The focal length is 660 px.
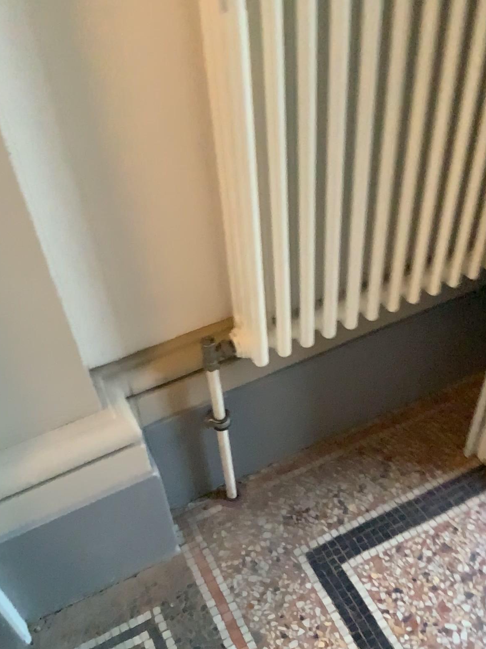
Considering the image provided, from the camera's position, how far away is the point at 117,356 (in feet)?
3.81

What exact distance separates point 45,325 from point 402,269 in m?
0.62

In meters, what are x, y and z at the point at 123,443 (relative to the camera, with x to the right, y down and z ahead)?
(-0.20, 0.20, 1.10)

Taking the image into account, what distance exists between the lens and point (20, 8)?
76 centimetres

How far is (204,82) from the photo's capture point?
896 mm

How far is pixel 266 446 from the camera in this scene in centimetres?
145

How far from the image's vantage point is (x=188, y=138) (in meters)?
0.96

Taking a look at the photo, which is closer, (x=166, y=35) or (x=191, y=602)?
(x=166, y=35)

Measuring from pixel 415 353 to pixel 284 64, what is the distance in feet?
2.79

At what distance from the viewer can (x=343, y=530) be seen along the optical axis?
4.48 ft

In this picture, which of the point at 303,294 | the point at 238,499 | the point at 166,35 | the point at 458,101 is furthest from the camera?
the point at 238,499

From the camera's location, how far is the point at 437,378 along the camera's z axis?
1.60 meters

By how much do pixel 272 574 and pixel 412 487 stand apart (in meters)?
0.37

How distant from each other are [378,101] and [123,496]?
2.54 feet

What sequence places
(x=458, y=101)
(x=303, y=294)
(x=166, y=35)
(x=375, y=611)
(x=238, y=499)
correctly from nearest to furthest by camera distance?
(x=166, y=35) → (x=458, y=101) → (x=303, y=294) → (x=375, y=611) → (x=238, y=499)

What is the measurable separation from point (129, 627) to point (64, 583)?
15 cm

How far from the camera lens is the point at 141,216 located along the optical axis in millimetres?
1016

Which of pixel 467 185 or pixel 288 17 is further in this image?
pixel 467 185

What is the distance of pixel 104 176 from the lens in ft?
3.10

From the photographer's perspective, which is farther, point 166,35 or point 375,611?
point 375,611

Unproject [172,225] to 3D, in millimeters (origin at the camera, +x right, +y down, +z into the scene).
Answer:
(-111, -157, 1052)

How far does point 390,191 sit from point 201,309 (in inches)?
15.3

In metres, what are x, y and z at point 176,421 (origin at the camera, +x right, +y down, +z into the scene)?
(-0.13, 0.19, 1.27)
